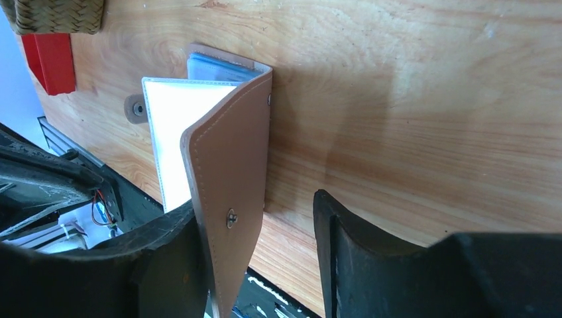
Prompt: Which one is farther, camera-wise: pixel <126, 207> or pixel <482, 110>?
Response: pixel <126, 207>

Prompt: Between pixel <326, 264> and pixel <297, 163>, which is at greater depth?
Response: pixel <297, 163>

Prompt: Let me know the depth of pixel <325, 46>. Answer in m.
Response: 0.13

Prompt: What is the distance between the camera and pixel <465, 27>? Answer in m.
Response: 0.09

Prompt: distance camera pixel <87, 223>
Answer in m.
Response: 0.70

